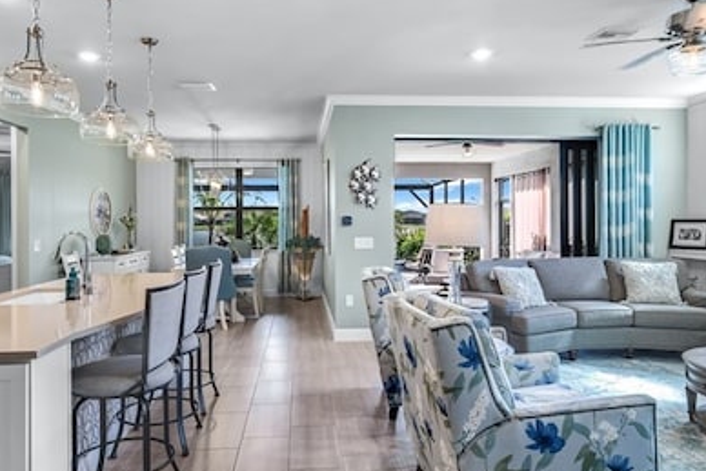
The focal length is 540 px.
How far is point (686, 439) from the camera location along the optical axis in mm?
3325

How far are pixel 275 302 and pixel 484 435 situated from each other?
7.01 metres

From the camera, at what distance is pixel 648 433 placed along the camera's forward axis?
7.03ft

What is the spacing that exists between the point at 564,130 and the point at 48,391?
581 centimetres

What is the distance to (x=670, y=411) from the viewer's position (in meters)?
3.79

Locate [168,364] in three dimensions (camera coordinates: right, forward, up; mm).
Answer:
(-903, 2611, -629)

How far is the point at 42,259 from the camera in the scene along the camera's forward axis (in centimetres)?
586

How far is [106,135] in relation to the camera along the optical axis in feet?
11.2

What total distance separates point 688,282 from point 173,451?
17.6 feet

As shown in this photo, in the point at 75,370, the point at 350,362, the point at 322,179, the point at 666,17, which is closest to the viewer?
the point at 75,370

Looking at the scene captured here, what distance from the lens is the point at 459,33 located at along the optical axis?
3.96 m

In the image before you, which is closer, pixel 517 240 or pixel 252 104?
pixel 252 104

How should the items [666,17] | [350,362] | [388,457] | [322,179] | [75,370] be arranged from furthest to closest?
[322,179] > [350,362] > [666,17] > [388,457] > [75,370]

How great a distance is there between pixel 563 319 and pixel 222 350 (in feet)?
11.0

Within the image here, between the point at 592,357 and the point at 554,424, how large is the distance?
11.9ft

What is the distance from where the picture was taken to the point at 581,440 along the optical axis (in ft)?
6.79

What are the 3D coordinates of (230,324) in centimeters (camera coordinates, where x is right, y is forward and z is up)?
(-160, 697, -115)

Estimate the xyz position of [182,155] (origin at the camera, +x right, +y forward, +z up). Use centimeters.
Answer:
(-292, 914, 137)

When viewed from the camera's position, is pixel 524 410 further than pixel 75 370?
No

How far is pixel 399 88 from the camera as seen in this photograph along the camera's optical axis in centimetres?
555

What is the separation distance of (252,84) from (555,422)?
14.3 feet

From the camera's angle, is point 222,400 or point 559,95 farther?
point 559,95

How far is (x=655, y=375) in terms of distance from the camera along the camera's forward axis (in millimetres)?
4701
